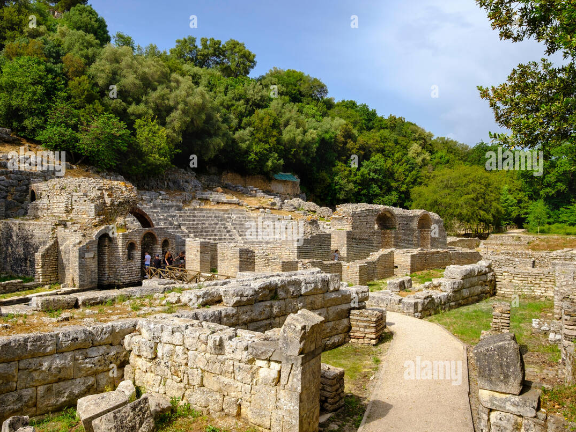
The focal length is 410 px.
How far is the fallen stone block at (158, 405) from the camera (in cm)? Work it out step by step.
Endpoints: (147, 392), (156, 419)
True span ≈ 33.8 cm
Span in pixels = √((156 − 147)² + (419 − 392)²) = 28 px
Distance = focal length × true span / span in pixels = 410 × 33.8 / 28 = 494.9 cm
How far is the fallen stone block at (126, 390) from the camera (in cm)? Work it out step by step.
Endpoints: (119, 383), (136, 398)
True span ≈ 29.3 cm
Span in pixels = √((136 − 119)² + (398 − 383)²) = 23 px
Distance = focal length × true span / span in pixels = 410 × 29.3 / 23 = 522.3 cm
